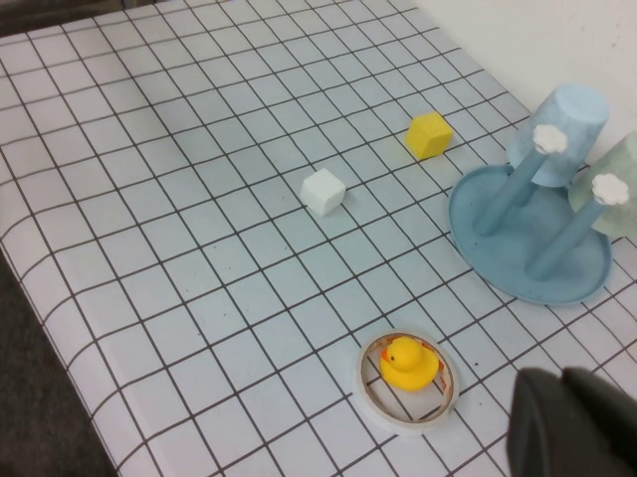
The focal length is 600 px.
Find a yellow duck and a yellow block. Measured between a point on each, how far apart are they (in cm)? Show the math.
Yellow duck: at (410, 365), depth ≈ 49.6 cm
Yellow block: at (430, 133), depth ≈ 66.3 cm
Difference across the image ≈ 22.8 cm
Depth difference = 66.3 − 49.6 = 16.7 cm
Distance = √(difference across the image² + depth difference²) = √(22.8² + 16.7²) = 28.3 cm
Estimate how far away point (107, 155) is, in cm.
60.0
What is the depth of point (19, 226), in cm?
54.3
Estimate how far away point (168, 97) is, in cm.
65.8
